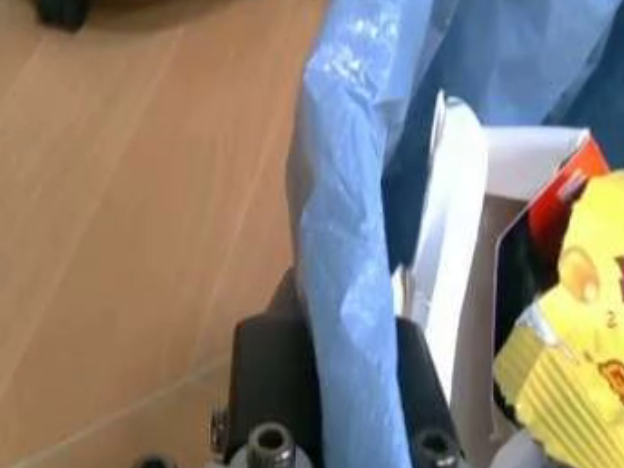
Find the depth of pixel (x=28, y=135).
[A] 1212 mm
[B] 606 mm
[C] 303 mm
[D] 2424 mm
=> B
Am I right that pixel (x=66, y=410) is closer to the camera than pixel (x=155, y=175), or not?
[A] No
[B] Yes
=> B
what depth is pixel (x=97, y=287) at
[A] 361 mm
[B] 244 mm
[C] 792 mm
[D] 535 mm
=> D
Could you estimate how far pixel (x=31, y=78) is from the camera?
[A] 367 mm
[B] 644 mm
=> B
distance pixel (x=155, y=175) and pixel (x=97, y=287)
[A] 115 mm
[B] 235 mm
=> A
